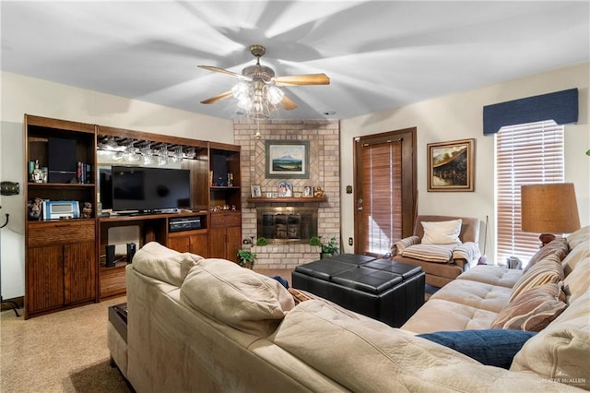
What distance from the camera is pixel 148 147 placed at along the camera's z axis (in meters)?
3.90

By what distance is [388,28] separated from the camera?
2.17 meters

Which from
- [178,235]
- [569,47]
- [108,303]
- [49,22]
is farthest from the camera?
[178,235]

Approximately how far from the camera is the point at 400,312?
7.35ft

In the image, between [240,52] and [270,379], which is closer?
[270,379]

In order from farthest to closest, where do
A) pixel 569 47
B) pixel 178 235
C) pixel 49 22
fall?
pixel 178 235 > pixel 569 47 > pixel 49 22

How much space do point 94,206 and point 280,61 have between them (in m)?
2.63

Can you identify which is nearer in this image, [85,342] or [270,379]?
[270,379]

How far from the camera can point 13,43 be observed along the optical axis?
2357mm

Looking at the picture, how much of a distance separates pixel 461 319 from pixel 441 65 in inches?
98.6

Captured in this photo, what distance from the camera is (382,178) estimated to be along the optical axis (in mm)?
4492

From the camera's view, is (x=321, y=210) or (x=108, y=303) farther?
(x=321, y=210)

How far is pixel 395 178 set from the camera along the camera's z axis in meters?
4.36

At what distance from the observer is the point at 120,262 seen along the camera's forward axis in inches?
138

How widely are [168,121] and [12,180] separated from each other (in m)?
1.86

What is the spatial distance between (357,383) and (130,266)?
1.61m

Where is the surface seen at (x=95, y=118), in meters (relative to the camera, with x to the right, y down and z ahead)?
(-2.48, -0.97, 3.43)

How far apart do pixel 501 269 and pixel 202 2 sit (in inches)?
130

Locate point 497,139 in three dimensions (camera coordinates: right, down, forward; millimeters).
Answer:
(2515, -705, 3426)

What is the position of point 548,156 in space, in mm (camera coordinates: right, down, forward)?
(2833, -447, 3074)

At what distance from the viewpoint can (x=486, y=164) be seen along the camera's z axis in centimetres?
349

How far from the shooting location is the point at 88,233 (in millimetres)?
3039

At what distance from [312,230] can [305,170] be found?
3.52 feet
